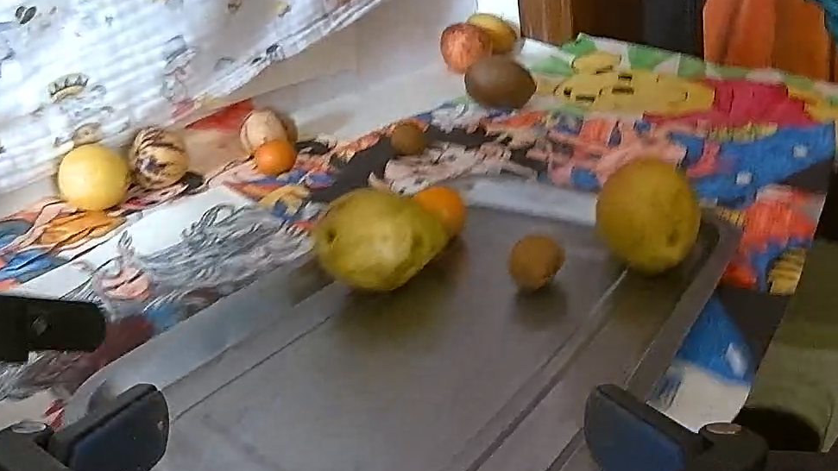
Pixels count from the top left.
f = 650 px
Where in the image do you see a lemon, and how far from the camera (in centimetres)? (92,175), 47.2 centimetres
Where in the image do you see the metal tray, and how far from the camera (in centimetres)? (368,417), 24.7 centimetres
Where in the image do you see a small kiwi, and how far from the camera (in centimetres)? (536,261), 29.9 centimetres
